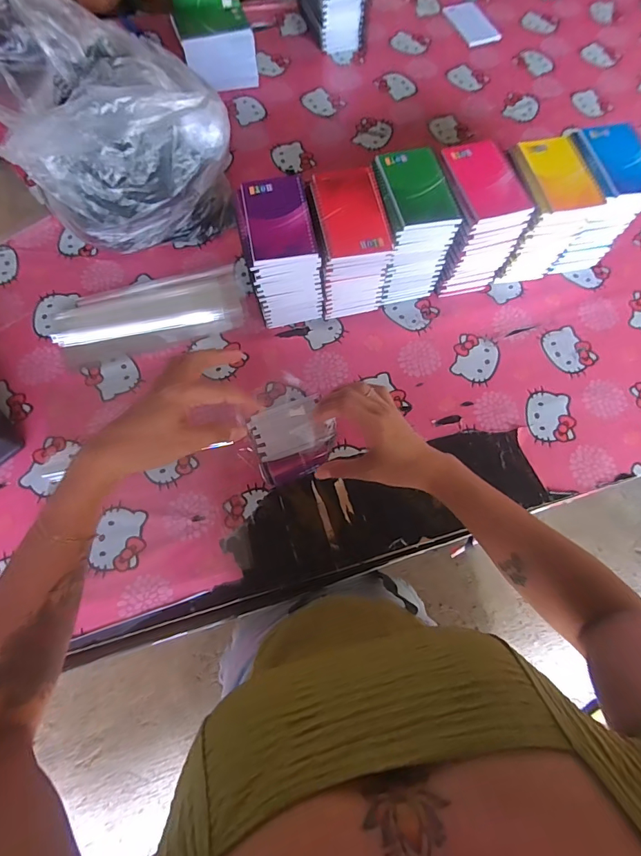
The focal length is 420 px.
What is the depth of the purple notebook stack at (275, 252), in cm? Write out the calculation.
Edges: (264, 179), (297, 324)
True size ≈ 21.4 cm
Apparent size = √((297 - 264)² + (324 - 179)²) = 149 px
Distance = focal length × true size / apparent size = 420 × 21.4 / 149 = 60.3 cm
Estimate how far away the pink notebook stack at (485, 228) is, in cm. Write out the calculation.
Edges: (486, 140), (481, 291)
True size ≈ 22.8 cm
Apparent size = √((486 - 481)² + (291 - 140)²) = 151 px
Distance = focal length × true size / apparent size = 420 × 22.8 / 151 = 63.4 cm
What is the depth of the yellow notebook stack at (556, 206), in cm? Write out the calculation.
Edges: (555, 137), (539, 279)
True size ≈ 21.8 cm
Apparent size = √((555 - 539)² + (279 - 137)²) = 143 px
Distance = focal length × true size / apparent size = 420 × 21.8 / 143 = 64.0 cm
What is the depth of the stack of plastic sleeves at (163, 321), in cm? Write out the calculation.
Edges: (51, 339), (250, 294)
True size ≈ 32.6 cm
Apparent size = √((250 - 51)² + (339 - 294)²) = 204 px
Distance = focal length × true size / apparent size = 420 × 32.6 / 204 = 67.1 cm
